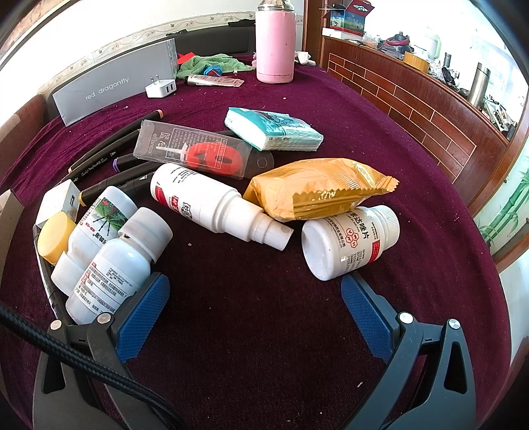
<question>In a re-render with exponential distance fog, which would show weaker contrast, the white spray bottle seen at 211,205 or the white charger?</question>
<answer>the white charger</answer>
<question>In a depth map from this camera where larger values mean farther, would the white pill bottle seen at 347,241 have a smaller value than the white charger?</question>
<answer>yes</answer>
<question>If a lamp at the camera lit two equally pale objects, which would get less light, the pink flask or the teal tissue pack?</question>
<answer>the pink flask</answer>
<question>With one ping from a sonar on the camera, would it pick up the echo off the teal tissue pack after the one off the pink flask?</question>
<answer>no</answer>
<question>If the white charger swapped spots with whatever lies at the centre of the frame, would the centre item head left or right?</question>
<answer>left</answer>
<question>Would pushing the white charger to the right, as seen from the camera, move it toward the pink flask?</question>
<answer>yes</answer>
